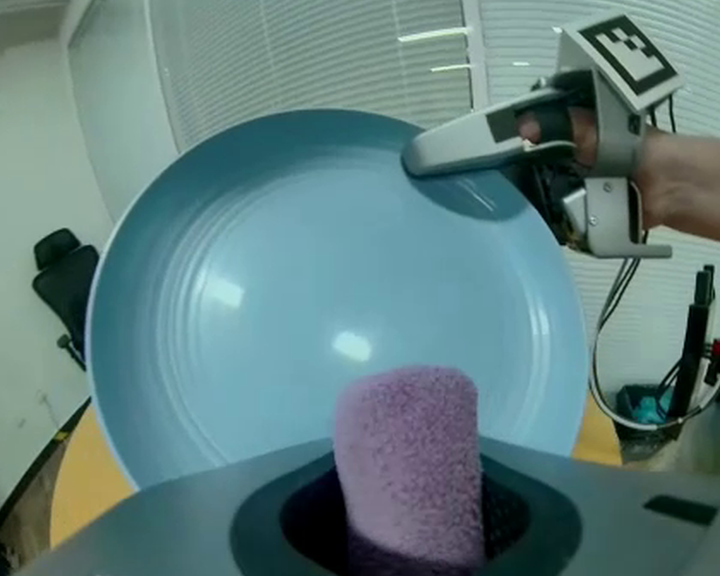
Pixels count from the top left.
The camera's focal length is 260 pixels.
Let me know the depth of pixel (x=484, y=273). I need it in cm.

16.6 centimetres

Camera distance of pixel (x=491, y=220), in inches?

6.3 inches

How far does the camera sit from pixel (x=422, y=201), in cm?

17.1 centimetres

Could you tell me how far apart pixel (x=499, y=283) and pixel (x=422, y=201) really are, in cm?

7.9 centimetres

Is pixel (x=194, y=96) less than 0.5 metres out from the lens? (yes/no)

no

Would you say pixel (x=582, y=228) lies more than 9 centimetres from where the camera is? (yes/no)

yes

